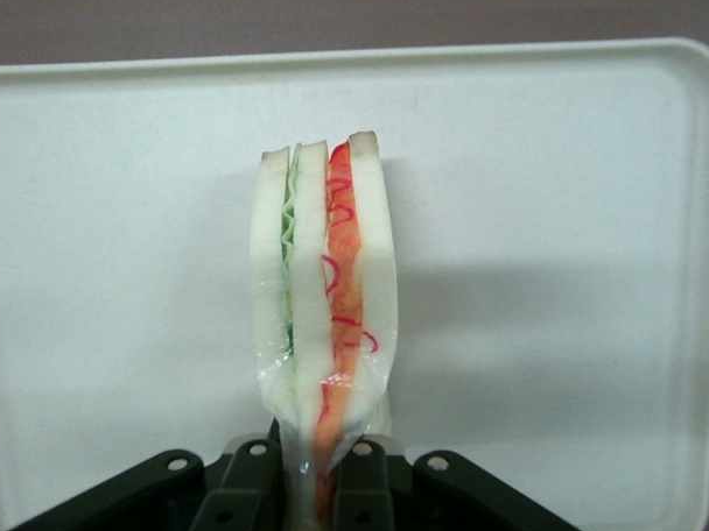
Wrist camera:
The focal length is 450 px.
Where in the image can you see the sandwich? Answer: (324,299)
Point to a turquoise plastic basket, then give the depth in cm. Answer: Turquoise plastic basket not found.
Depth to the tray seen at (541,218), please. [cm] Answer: Roughly 21.8 centimeters.
